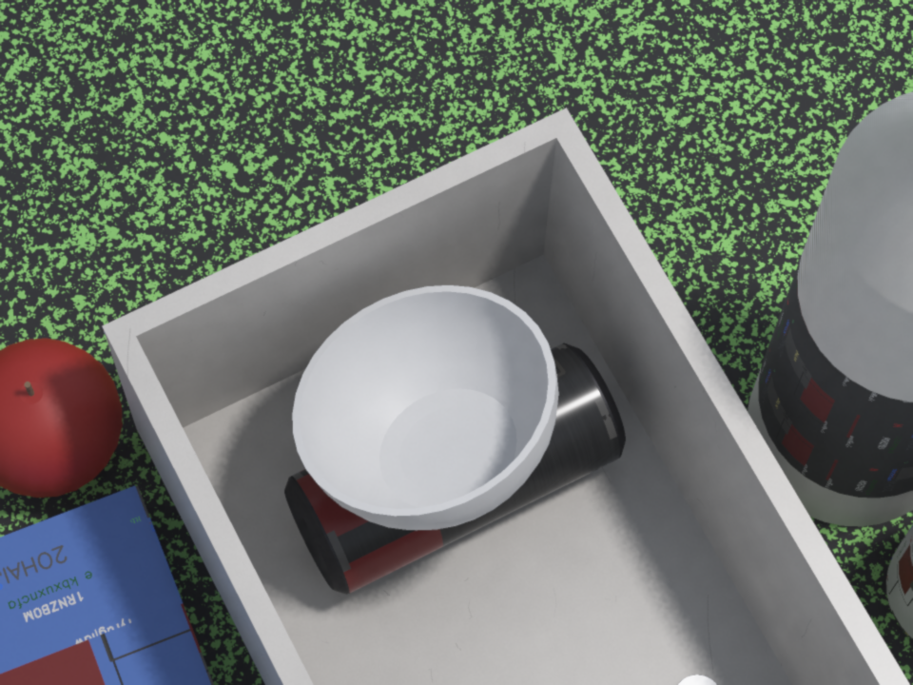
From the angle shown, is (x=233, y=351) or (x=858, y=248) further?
(x=233, y=351)

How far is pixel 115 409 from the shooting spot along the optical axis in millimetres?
1014

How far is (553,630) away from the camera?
1020mm

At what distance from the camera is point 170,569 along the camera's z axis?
1030 mm

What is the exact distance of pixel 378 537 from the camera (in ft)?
3.231

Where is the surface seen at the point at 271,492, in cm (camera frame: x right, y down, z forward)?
(-7.7, 6.3, 104.0)

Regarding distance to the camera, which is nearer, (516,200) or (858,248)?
(858,248)

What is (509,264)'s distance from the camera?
3.507 ft

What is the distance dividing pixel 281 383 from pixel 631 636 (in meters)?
0.182

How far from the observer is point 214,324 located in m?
0.967

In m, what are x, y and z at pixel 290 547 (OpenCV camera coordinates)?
(-0.069, 0.085, 1.031)

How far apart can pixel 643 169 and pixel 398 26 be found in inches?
5.12

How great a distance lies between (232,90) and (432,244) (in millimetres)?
156

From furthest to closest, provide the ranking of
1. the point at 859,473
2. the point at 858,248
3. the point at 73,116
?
the point at 73,116 > the point at 859,473 > the point at 858,248

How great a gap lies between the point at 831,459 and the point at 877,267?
0.166 m

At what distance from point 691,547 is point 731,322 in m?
0.104

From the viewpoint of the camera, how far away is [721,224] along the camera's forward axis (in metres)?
1.089

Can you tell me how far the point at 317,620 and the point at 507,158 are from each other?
0.683 feet

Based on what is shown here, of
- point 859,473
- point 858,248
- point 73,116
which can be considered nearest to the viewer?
point 858,248

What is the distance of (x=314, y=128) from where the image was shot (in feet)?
3.619

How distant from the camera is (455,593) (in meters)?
1.025

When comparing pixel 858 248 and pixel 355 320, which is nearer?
pixel 858 248

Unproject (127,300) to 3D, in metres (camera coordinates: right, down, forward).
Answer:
(-0.142, -0.018, 1.073)
